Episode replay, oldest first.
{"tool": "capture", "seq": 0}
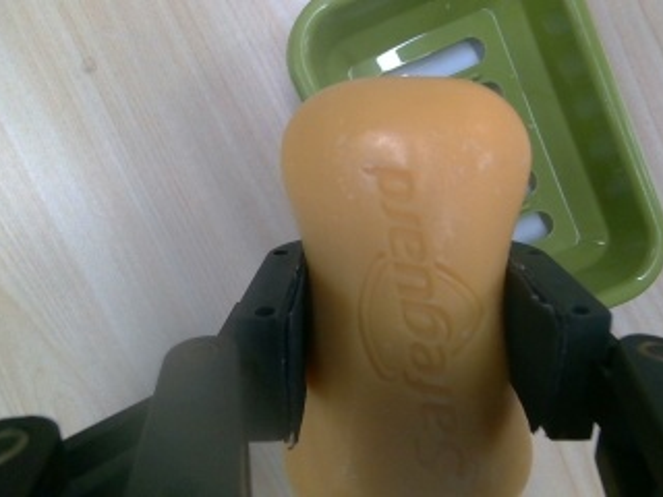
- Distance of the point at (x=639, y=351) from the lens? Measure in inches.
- 2.5 inches, roughly.
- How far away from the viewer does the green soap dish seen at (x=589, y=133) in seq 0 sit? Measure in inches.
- I'd say 5.7 inches.
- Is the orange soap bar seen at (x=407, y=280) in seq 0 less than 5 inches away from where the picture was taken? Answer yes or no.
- Yes.
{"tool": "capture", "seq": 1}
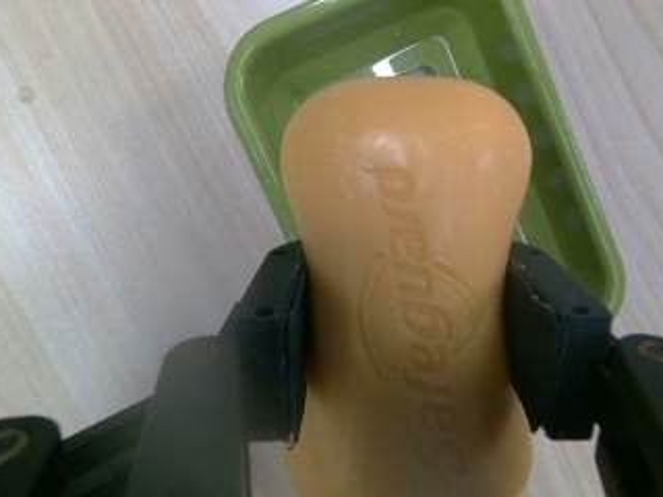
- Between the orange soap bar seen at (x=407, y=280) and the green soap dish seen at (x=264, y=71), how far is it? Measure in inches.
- Estimated: 3.7 inches.
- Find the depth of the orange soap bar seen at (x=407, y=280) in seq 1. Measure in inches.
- Roughly 3.1 inches from the viewpoint.
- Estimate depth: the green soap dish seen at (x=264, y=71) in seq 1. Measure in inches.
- Its depth is about 5.5 inches.
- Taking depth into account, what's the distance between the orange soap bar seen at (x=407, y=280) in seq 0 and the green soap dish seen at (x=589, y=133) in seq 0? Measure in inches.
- Estimated: 4.3 inches.
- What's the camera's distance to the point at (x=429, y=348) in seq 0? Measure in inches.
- It's roughly 3.1 inches from the lens.
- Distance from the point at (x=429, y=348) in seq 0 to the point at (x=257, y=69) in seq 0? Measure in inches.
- That's roughly 5.5 inches.
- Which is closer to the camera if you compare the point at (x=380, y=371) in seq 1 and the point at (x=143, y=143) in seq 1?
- That's the point at (x=380, y=371) in seq 1.
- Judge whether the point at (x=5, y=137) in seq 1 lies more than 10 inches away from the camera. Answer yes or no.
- No.
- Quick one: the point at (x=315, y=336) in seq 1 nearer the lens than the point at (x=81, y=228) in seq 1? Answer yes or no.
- Yes.
